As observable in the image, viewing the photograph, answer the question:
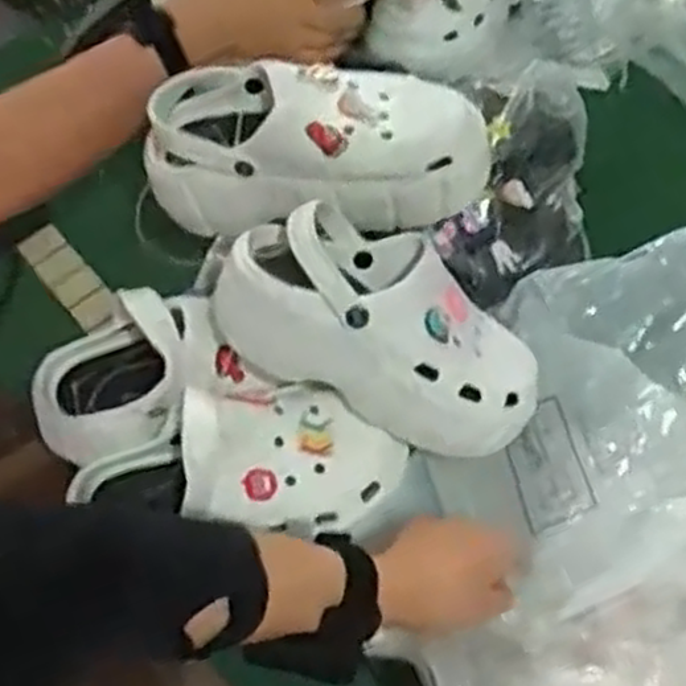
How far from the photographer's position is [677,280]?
0.723 metres

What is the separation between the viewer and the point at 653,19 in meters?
0.871

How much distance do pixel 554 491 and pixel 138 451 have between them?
30.0 centimetres

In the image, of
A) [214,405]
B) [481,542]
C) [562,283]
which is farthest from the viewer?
[562,283]

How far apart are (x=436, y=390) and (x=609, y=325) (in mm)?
167

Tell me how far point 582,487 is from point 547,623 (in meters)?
0.100

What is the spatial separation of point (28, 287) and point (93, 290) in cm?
5.4

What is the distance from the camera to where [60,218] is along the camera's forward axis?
0.840 m

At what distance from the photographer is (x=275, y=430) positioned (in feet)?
2.214

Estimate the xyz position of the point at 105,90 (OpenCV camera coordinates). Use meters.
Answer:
(-0.171, -0.182, 0.709)

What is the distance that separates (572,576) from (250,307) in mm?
282

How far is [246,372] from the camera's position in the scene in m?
0.710

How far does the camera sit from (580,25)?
927 mm

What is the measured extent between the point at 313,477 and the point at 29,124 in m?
0.324

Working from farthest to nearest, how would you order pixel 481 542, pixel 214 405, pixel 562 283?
1. pixel 562 283
2. pixel 214 405
3. pixel 481 542

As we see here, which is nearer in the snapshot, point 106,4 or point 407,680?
point 407,680

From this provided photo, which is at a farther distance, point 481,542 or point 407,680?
point 407,680

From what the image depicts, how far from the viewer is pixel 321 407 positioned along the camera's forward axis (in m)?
0.691

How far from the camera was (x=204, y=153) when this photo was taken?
69.4 cm

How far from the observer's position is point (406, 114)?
696 mm

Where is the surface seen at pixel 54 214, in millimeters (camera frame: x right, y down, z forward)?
(-246, -109, 835)

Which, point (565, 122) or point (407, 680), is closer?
point (407, 680)

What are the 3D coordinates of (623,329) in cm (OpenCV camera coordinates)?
(21.4, -1.0, 72.9)
